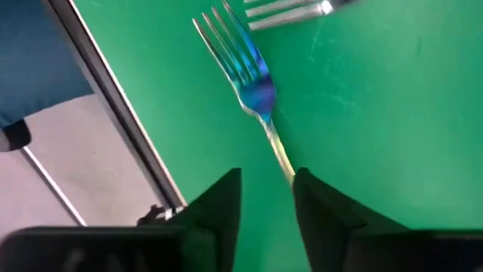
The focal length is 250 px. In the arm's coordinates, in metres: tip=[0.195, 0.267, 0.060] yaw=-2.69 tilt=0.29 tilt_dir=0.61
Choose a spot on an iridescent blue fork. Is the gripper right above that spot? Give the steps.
Iridescent blue fork: pixel (253, 83)
Where the gripper would land: (287, 130)
Offset right in the picture ≈ -0.024 m
Offset up in the picture ≈ 0.029 m
Picture right, in the arm's axes = (cos(yaw), sin(yaw)) = (cos(-2.69), sin(-2.69)) = (-0.900, -0.436)
Picture up, in the arm's axes = (-sin(yaw), cos(yaw)) = (0.436, -0.900)
Move = offset right × picture right + offset up × picture up = -0.024 × (-0.900, -0.436) + 0.029 × (0.436, -0.900) = (0.034, -0.016) m
Goal = tip + move = (0.195, 0.267) + (0.034, -0.016) = (0.229, 0.251) m
Distance to move = √(0.034² + (-0.016)²) = 0.038 m
Lined up (within 0.02 m)? 0.038 ≥ 0.02, so no
